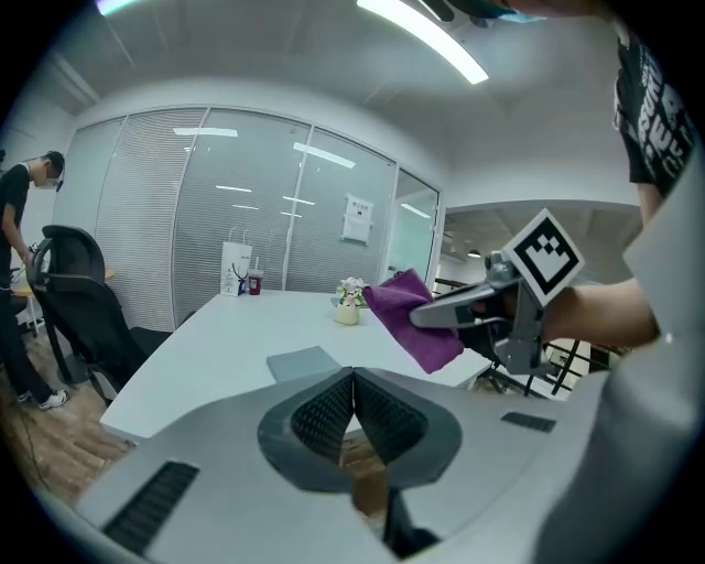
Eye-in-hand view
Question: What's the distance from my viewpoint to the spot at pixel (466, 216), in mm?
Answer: 2449 millimeters

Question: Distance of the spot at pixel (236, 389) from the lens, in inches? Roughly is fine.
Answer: 10 inches

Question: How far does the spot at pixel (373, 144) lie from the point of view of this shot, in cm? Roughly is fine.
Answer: 168 centimeters

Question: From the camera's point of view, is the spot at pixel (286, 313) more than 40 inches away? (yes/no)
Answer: no

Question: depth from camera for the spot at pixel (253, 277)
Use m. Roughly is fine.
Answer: 0.85 meters

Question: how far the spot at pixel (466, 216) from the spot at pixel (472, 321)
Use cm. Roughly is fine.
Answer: 321 centimeters

